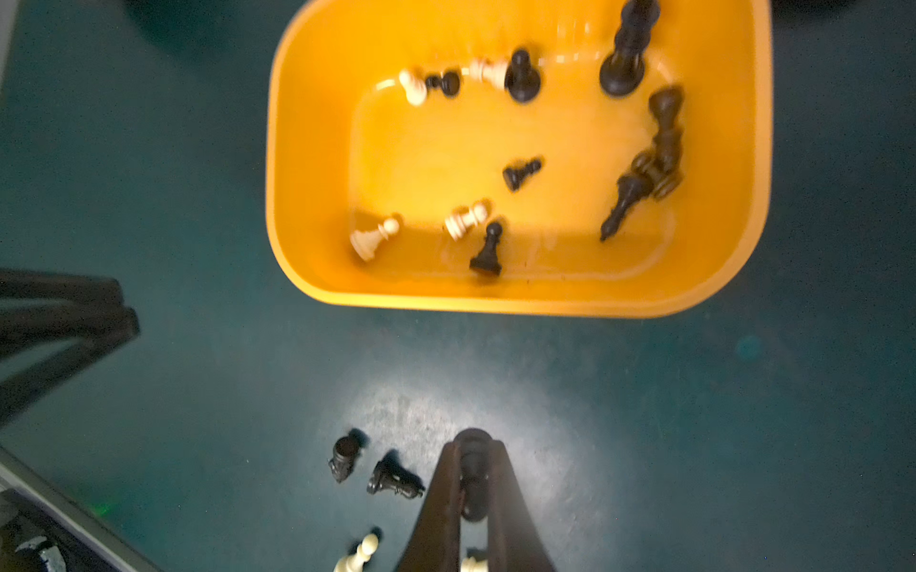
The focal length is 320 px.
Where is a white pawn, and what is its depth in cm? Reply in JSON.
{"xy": [364, 241], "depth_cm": 22.5}
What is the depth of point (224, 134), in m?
0.29
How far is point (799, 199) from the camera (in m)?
0.18
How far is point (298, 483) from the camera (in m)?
0.26
